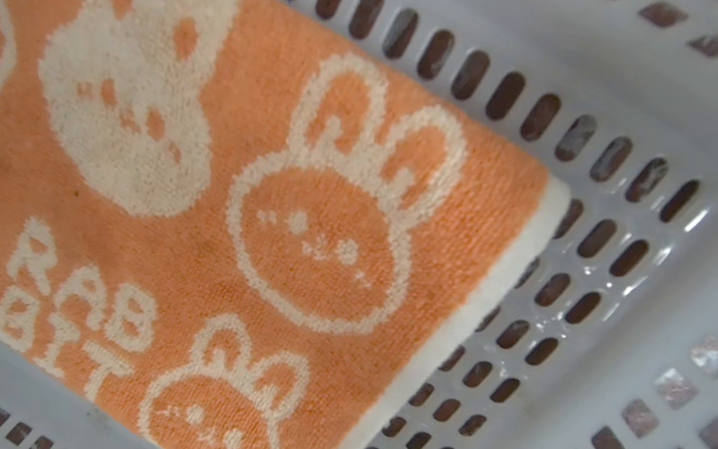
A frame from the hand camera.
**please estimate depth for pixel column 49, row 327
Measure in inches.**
5.0 inches from the camera.

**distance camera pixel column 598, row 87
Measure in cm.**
11.6 centimetres.

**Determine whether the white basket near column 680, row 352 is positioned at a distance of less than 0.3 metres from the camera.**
yes

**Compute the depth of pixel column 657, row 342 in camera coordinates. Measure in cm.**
Estimated at 13.2 centimetres.

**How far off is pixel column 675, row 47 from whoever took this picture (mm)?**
Roughly 112 millimetres from the viewpoint.

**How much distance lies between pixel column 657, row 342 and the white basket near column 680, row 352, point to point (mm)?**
About 5 millimetres apart.

